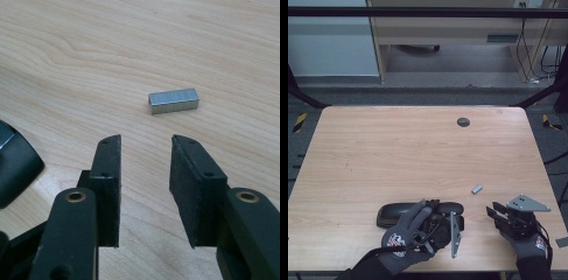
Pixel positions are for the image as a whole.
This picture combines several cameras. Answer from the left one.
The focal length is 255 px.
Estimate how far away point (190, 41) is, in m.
0.24
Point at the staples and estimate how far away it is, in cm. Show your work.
Pixel: (174, 100)
Edges: (148, 104), (198, 98)
Size in pixels = sqrt((198 - 148)**2 + (104 - 98)**2) = 50 px
Actual size ~ 3.6 cm
Depth = focal length * actual size / size in pixels = 255 * 3.6 / 50 = 18.4 cm
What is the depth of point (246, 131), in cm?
17.3
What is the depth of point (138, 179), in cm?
15.6
